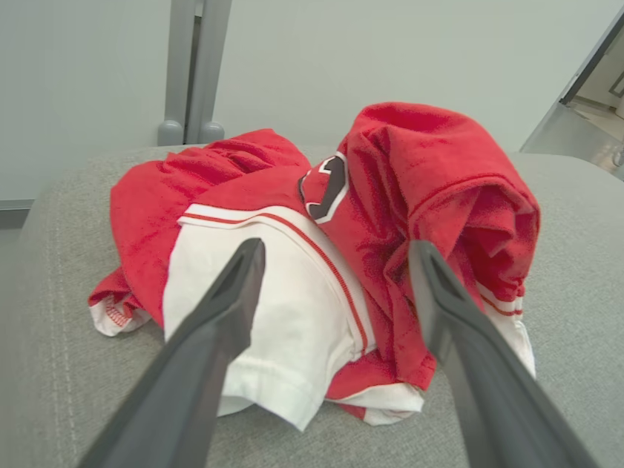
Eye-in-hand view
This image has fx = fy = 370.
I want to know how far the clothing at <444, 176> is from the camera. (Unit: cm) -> 13.6 centimetres
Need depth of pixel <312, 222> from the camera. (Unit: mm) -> 201 millimetres
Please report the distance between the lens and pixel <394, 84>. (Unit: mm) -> 736 millimetres
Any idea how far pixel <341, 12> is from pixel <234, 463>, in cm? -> 63.7 centimetres
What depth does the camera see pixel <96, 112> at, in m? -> 0.552 metres
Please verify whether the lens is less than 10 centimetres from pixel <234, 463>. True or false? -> false
